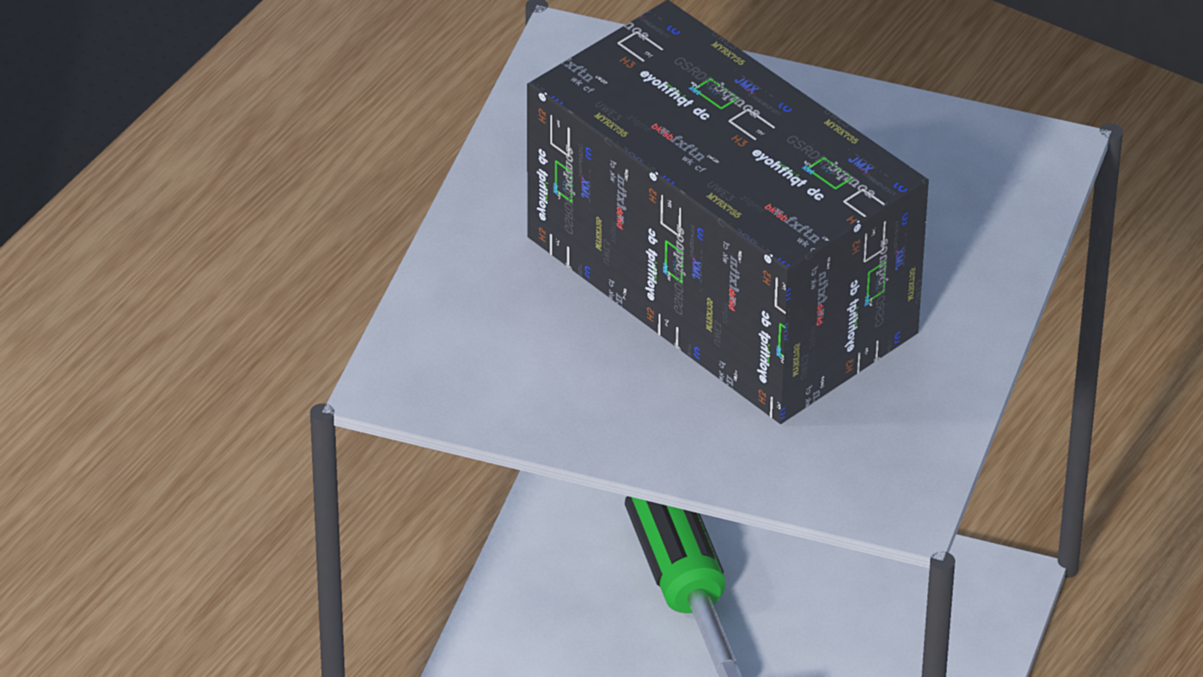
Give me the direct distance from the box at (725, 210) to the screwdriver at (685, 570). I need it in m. 0.29
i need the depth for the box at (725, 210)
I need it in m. 1.73
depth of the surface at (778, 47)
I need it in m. 2.26
